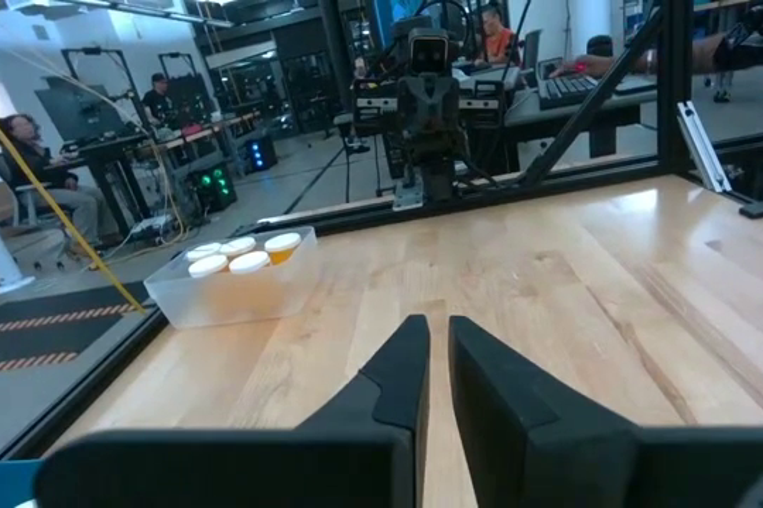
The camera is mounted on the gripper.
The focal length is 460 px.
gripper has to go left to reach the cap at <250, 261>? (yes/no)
yes

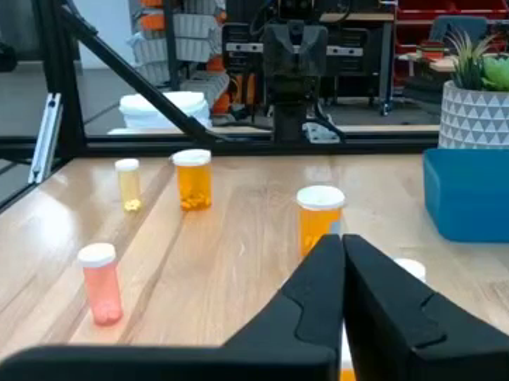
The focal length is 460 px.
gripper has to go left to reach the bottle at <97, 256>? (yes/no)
yes

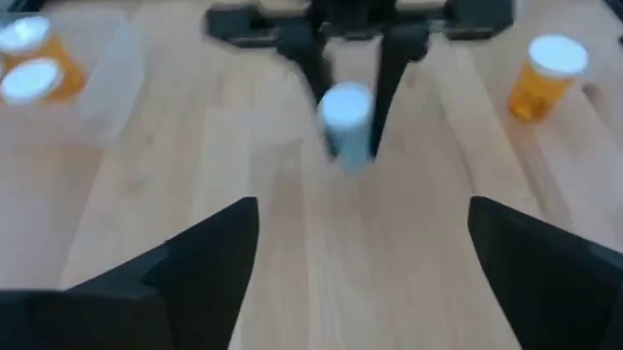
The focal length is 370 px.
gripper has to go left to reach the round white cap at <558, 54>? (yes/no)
no

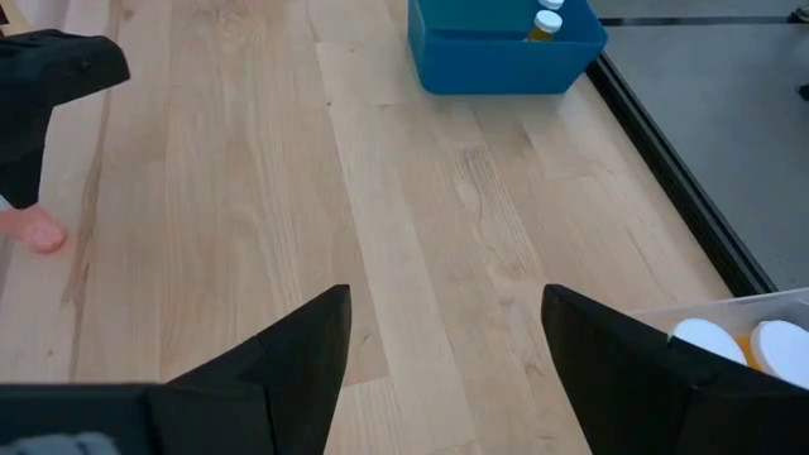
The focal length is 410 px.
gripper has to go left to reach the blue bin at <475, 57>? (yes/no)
no

